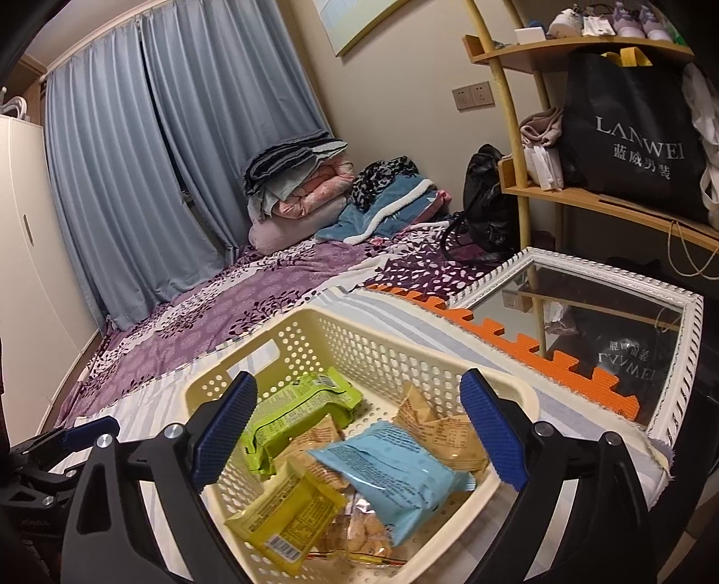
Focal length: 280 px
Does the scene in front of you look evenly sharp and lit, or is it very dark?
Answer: Fairly sharp and lit
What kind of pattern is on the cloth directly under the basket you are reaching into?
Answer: Stripes
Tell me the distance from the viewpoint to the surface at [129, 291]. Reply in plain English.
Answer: It's about 1.191 meters away.
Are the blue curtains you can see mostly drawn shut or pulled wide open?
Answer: Mostly drawn shut
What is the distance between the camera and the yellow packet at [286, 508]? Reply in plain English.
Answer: Approximately 0.134 meters.
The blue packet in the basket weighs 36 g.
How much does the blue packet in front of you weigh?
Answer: 36 g
